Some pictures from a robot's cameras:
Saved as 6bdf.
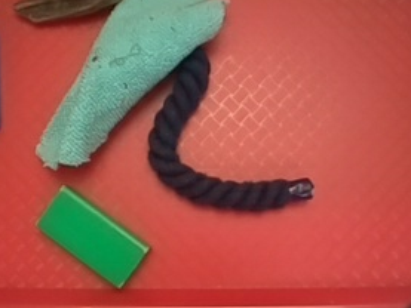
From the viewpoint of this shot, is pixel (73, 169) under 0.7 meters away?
Yes
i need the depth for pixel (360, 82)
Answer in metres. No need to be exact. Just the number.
0.31
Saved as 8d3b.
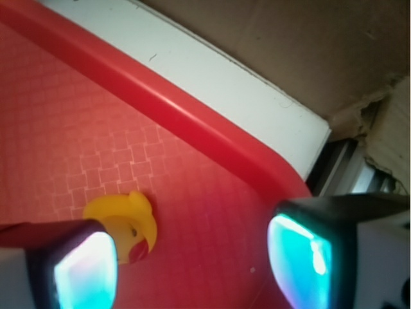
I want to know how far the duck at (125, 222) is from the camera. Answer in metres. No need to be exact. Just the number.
0.09
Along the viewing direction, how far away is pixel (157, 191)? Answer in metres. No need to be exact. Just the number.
0.11
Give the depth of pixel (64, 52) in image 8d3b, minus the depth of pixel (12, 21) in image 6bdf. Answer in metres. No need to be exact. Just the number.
-0.20
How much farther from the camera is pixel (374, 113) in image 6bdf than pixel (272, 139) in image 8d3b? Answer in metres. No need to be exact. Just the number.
0.18
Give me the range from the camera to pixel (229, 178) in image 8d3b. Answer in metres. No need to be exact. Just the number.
0.12
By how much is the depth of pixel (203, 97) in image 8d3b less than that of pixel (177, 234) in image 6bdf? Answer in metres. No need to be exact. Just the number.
0.16
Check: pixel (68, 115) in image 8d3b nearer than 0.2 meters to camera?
Yes
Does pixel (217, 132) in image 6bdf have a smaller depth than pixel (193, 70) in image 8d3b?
No
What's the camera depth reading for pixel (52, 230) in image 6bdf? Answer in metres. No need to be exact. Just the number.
0.28
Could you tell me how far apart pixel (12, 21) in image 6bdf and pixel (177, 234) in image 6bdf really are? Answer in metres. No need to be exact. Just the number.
0.17
